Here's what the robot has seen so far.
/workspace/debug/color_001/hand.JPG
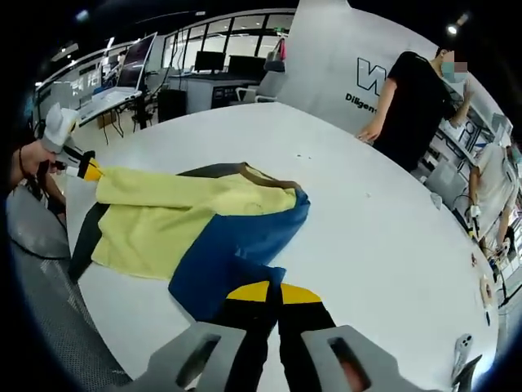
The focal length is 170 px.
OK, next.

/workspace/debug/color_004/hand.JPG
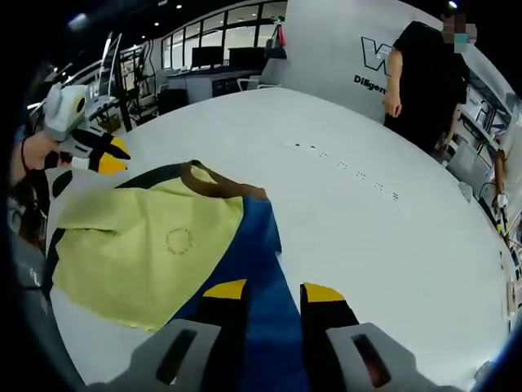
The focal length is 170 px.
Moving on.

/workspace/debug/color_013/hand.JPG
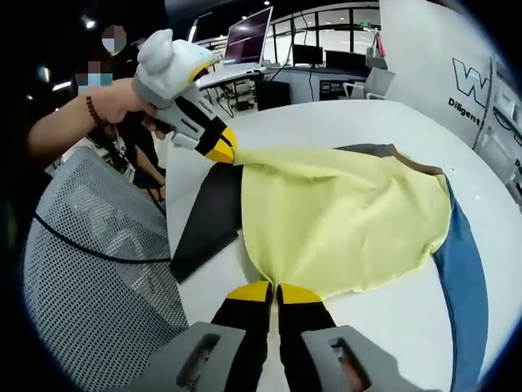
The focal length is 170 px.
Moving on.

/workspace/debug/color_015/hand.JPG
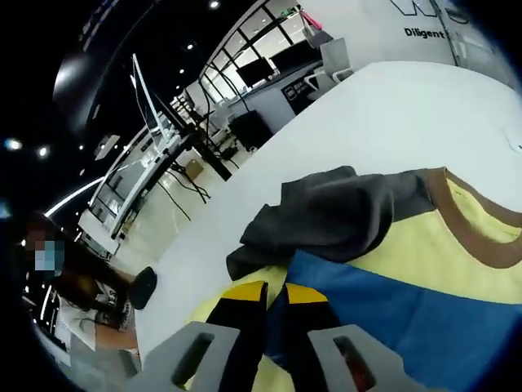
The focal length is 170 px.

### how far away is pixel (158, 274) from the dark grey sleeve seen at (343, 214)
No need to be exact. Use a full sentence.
The estimated distance from pixel (158, 274) to the dark grey sleeve seen at (343, 214) is 324 millimetres.

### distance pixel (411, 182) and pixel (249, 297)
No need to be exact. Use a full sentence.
The estimated distance from pixel (249, 297) to pixel (411, 182) is 153 millimetres.

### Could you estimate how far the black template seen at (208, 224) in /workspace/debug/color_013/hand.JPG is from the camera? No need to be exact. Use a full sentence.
The picture puts the black template seen at (208, 224) in /workspace/debug/color_013/hand.JPG at a depth of 191 millimetres.

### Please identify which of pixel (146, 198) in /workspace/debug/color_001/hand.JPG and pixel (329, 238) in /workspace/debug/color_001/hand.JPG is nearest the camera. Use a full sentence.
Weighing pixel (146, 198) in /workspace/debug/color_001/hand.JPG against pixel (329, 238) in /workspace/debug/color_001/hand.JPG for camera distance, the nearer is pixel (146, 198) in /workspace/debug/color_001/hand.JPG.

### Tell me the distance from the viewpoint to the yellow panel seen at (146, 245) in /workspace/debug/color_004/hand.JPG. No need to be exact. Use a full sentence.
Relative to the camera, the yellow panel seen at (146, 245) in /workspace/debug/color_004/hand.JPG sits at a depth of 158 millimetres.

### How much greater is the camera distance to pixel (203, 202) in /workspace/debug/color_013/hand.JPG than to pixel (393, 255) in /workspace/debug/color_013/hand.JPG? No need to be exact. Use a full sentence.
Along the optical axis, pixel (203, 202) in /workspace/debug/color_013/hand.JPG is offset behind pixel (393, 255) in /workspace/debug/color_013/hand.JPG by 67 millimetres.

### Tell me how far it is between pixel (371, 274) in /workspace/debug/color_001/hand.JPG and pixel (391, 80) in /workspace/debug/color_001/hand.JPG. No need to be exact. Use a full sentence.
Measured in 3D, the distance from pixel (371, 274) in /workspace/debug/color_001/hand.JPG to pixel (391, 80) in /workspace/debug/color_001/hand.JPG is 1090 millimetres.

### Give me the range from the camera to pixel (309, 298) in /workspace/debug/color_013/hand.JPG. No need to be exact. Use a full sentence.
Seen from the camera, pixel (309, 298) in /workspace/debug/color_013/hand.JPG lies at a depth of 84 millimetres.

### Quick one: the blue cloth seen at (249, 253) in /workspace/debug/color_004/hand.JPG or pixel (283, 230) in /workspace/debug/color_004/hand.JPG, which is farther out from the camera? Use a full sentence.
Checking pixel (283, 230) in /workspace/debug/color_004/hand.JPG against the blue cloth seen at (249, 253) in /workspace/debug/color_004/hand.JPG, the farther from the camera turns out to be pixel (283, 230) in /workspace/debug/color_004/hand.JPG.

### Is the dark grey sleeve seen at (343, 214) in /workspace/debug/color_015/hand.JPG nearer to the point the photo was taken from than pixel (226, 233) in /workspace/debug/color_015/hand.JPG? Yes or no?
yes

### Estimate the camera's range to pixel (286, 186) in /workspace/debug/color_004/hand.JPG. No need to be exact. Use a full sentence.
Seen from the camera, pixel (286, 186) in /workspace/debug/color_004/hand.JPG lies at a depth of 255 millimetres.

